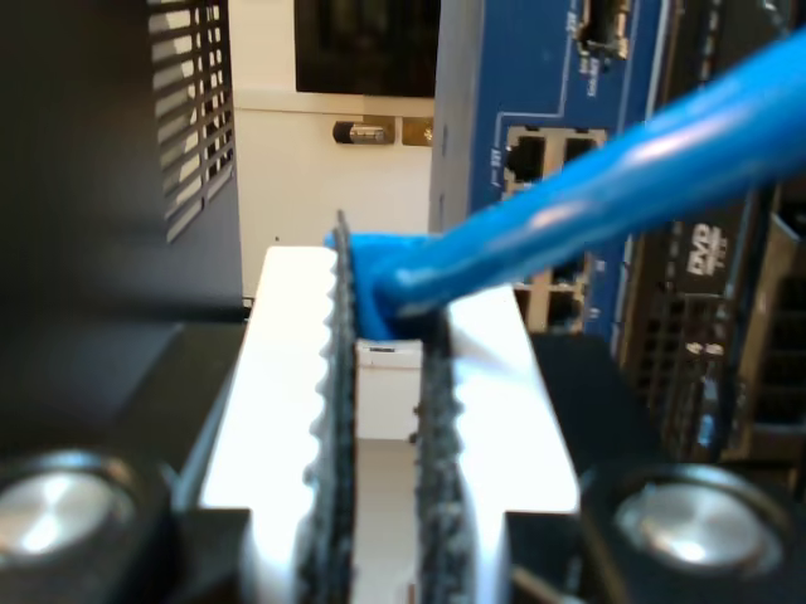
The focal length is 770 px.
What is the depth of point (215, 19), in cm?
52.8
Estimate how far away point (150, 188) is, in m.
0.416
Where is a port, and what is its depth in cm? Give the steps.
Position in the image: (592, 34)
Endpoints: (577, 29), (625, 30)
Size in pixels = √((625 − 577)² + (30 − 29)²) = 48 px
Actual size ≈ 1.2 cm
Depth = focal length × actual size / size in pixels = 770 × 1.2 / 48 = 19.2 cm
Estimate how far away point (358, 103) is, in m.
2.647
